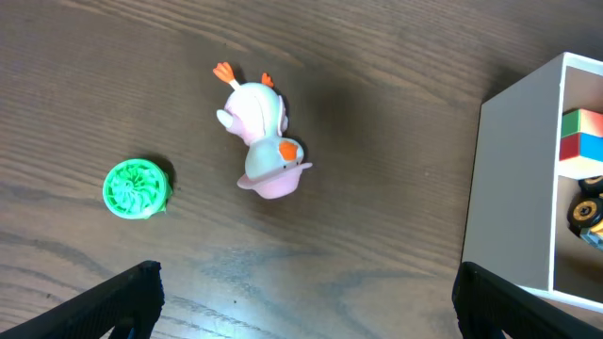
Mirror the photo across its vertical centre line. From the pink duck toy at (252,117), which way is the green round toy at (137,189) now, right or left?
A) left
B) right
B

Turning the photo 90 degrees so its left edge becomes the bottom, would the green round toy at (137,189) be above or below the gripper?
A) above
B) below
B

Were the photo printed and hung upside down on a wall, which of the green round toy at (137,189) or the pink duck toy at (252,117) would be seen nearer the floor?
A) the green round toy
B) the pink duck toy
B

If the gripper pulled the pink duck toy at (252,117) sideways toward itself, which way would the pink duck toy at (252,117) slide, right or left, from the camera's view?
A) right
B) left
A

